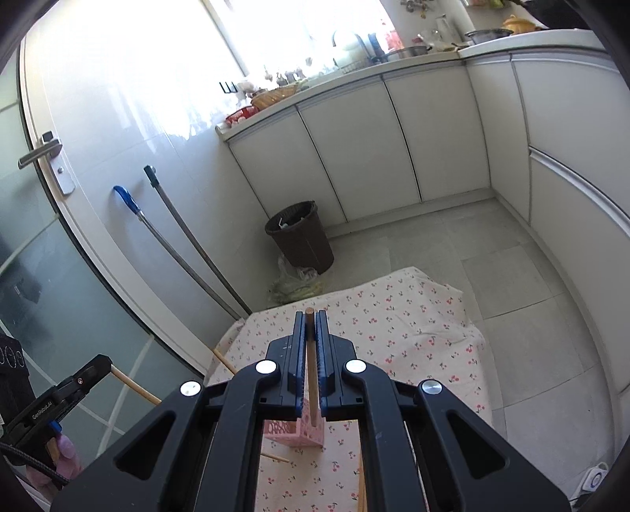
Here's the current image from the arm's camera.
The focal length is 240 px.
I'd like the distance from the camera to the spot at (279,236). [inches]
~40.9 inches
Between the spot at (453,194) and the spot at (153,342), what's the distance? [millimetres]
~1334 millimetres
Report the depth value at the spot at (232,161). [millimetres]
~1106 millimetres
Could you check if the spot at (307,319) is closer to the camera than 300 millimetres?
yes
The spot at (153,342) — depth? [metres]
~0.472 metres
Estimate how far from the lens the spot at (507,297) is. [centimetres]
~60.5 centimetres
